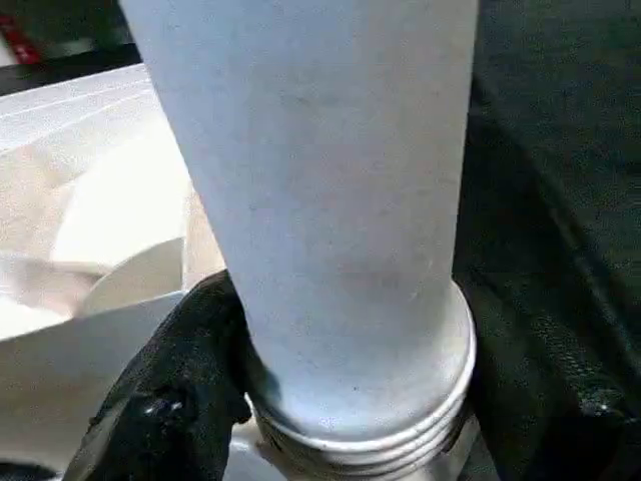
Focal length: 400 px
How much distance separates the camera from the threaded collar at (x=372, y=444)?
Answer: Roughly 0.077 m
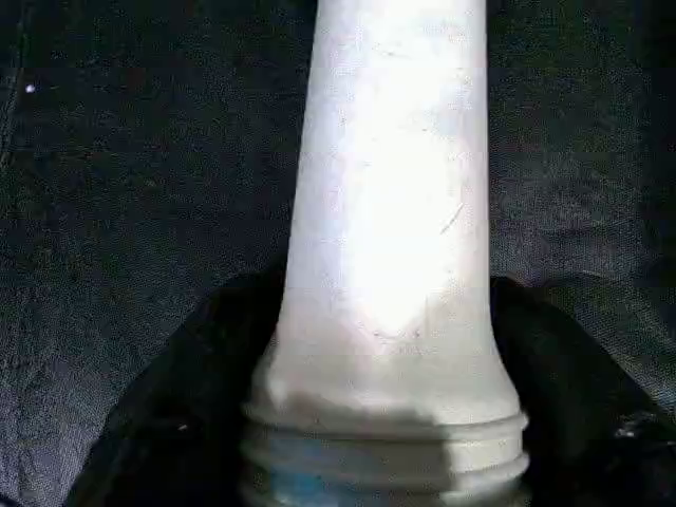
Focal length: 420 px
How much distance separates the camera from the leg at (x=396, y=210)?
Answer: Roughly 0.077 m
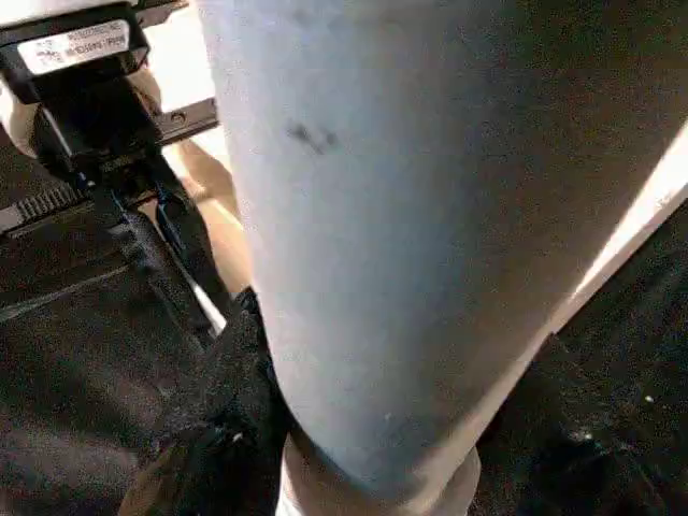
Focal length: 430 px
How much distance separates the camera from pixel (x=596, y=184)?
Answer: Roughly 0.044 m
